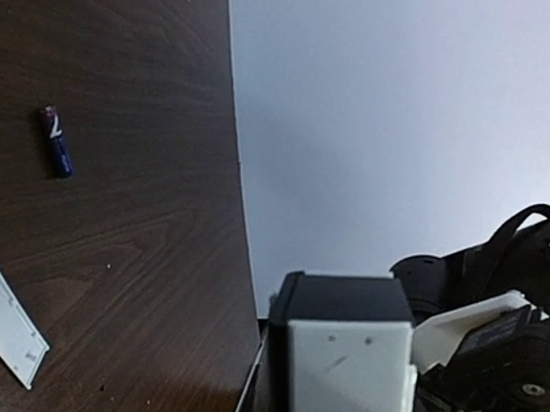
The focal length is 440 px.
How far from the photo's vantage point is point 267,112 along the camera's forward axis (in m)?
0.782

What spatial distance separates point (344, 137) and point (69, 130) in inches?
22.62

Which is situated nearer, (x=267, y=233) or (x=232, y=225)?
(x=232, y=225)

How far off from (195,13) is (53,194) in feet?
1.216

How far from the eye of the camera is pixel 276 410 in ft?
0.238

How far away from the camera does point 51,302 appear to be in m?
0.230

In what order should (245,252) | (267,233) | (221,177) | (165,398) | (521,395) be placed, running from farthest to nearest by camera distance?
(267,233) > (245,252) > (221,177) > (165,398) > (521,395)

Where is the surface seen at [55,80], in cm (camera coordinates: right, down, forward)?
(-13.7, -7.4, 24.4)

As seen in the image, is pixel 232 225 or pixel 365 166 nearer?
pixel 232 225

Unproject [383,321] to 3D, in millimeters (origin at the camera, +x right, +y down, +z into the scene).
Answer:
(17, 19, 68)

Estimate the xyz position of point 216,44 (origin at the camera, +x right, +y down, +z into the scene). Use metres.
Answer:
(-0.091, -0.238, 0.626)

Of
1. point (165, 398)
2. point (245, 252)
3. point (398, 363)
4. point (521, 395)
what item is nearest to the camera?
point (398, 363)

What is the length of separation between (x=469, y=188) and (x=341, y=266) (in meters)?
0.275

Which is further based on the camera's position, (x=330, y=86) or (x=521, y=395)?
(x=330, y=86)

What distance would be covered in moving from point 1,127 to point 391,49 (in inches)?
27.09

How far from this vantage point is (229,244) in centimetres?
63.8

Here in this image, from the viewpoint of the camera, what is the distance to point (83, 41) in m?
0.273

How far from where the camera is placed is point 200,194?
52.5cm

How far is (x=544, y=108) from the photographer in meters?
0.711

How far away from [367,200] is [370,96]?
0.186 meters

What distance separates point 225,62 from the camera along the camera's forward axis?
2.229 ft

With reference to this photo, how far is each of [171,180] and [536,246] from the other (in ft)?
1.112

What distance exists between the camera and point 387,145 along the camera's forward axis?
0.761 m
